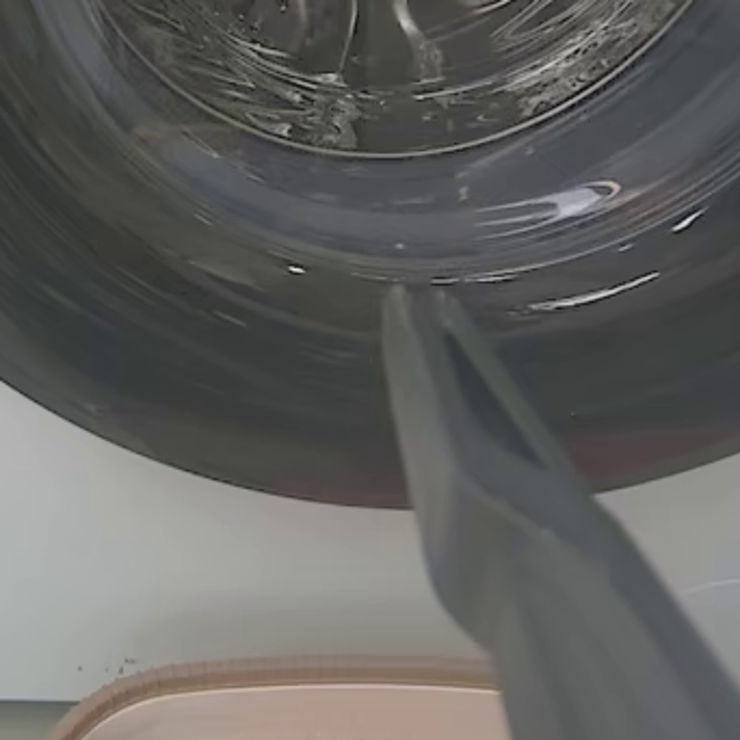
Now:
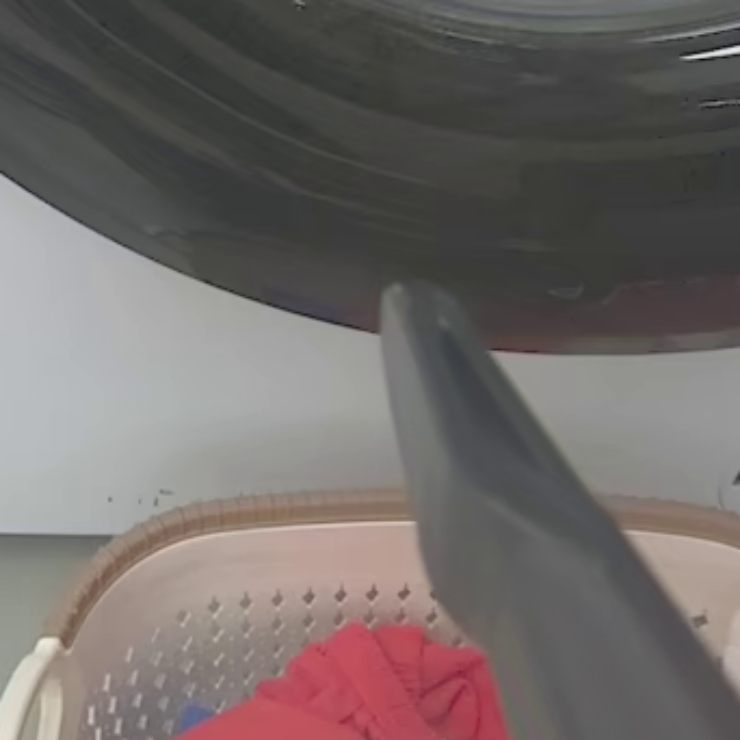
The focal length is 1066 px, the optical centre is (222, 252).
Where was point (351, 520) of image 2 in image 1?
[289, 682]
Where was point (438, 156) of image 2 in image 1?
[343, 387]
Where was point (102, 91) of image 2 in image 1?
[84, 335]
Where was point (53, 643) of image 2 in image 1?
out of view
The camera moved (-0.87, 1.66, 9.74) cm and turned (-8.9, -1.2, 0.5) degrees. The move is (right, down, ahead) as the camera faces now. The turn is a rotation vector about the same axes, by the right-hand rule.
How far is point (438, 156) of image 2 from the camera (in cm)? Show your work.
In image 1: (343, 387)
Lens distortion: small
With the camera's turn undone = (343, 387) rotated by (8.9, 1.2, -0.5) degrees = (365, 220)
Shift in x = 365 - 438 = -73 px
Pixels from centre = 365 - 222 = 143 px
Depth = (focal length · move right - pixels from centre · move ahead) / shift = (1066 · (-0.87) - 143 · 9.74) / (-73) = (-927.42 - 1392.82) / (-73) = -2320.24 / (-73) = 31.8 cm
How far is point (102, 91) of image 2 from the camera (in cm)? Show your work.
In image 1: (84, 335)
Lens distortion: small
With the camera's turn undone = (84, 335) rotated by (8.9, 1.2, -0.5) degrees = (107, 170)
Shift in y = 170 - 91 = 79 px
Pixels from centre = 170 - 252 = -82 px
Depth = (focal length · move down - pixels from centre · move ahead) / shift = (1066 · 1.66 - (-82) · 9.74) / 79 = (1769.56 - (-798.68)) / 79 = 2568.24 / 79 = 32.5 cm
